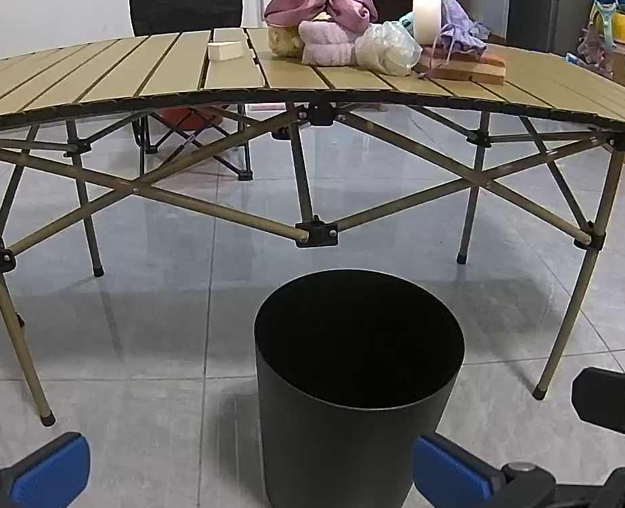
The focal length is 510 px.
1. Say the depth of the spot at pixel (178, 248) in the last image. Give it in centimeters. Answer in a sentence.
The spot at pixel (178, 248) in the last image appears at a camera distance of 113.2 centimetres.
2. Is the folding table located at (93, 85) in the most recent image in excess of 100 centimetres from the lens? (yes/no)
No.
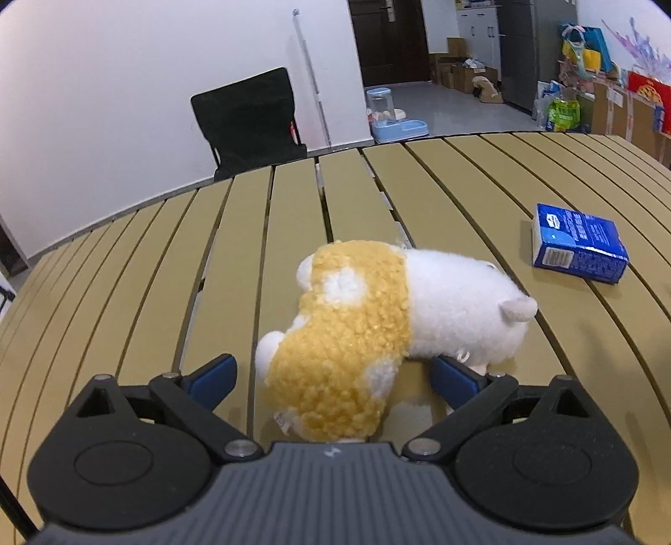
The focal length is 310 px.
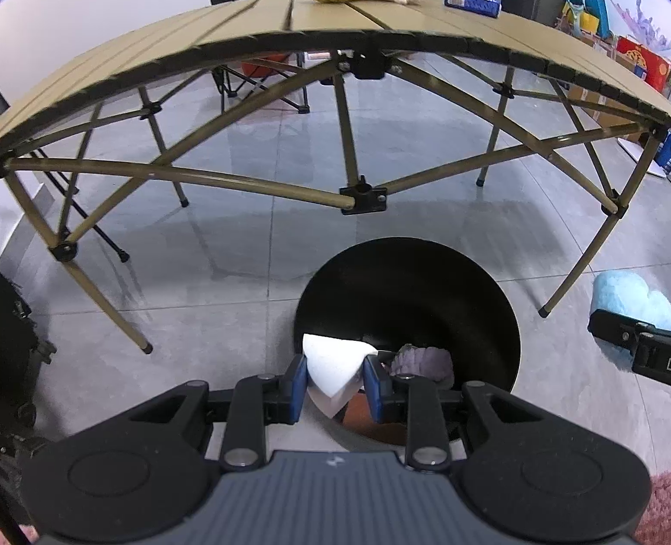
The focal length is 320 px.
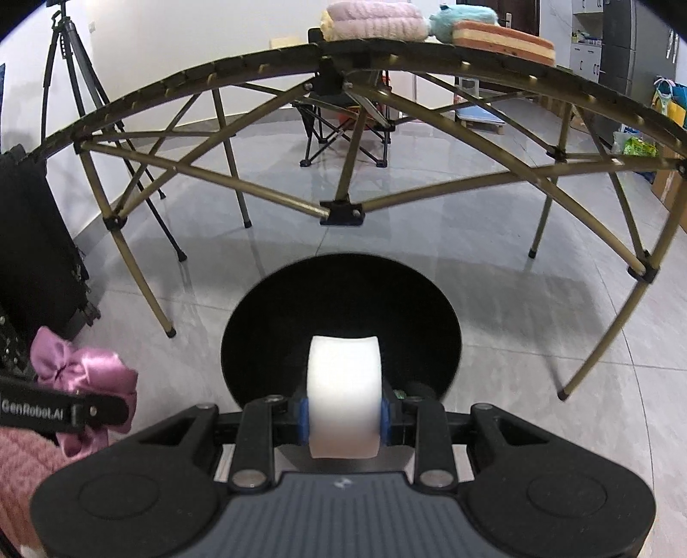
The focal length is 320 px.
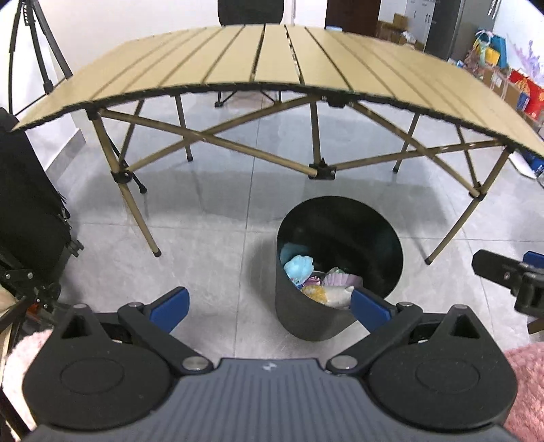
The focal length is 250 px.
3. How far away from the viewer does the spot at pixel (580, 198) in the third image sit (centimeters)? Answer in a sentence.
Judging by eye, the spot at pixel (580, 198) in the third image is 81.9 centimetres from the camera.
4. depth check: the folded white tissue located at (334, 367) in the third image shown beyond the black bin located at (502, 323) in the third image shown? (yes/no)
No.
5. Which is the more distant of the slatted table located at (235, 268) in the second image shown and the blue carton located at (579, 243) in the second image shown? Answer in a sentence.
Between the slatted table located at (235, 268) in the second image shown and the blue carton located at (579, 243) in the second image shown, the one lying at greater depth is the slatted table.
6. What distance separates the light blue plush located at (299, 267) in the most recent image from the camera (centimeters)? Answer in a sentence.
In camera coordinates, the light blue plush located at (299, 267) in the most recent image has a depth of 56.2 centimetres.
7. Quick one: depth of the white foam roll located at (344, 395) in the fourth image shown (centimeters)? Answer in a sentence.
Measured from the camera, the white foam roll located at (344, 395) in the fourth image shown is 11.1 centimetres away.
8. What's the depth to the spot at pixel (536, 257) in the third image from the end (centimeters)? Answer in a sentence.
The camera sees the spot at pixel (536, 257) in the third image from the end at a depth of 67.1 centimetres.
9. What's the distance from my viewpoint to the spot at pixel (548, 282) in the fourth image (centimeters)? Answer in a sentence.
The camera sees the spot at pixel (548, 282) in the fourth image at a depth of 67.9 centimetres.
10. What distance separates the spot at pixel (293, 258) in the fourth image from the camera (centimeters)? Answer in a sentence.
Along the camera's viewing axis, the spot at pixel (293, 258) in the fourth image is 78.0 centimetres out.
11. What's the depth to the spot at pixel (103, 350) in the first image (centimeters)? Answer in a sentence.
The distance between the lens and the spot at pixel (103, 350) in the first image is 83.1 centimetres.
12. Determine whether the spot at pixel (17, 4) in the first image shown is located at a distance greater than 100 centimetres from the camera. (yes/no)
Yes.
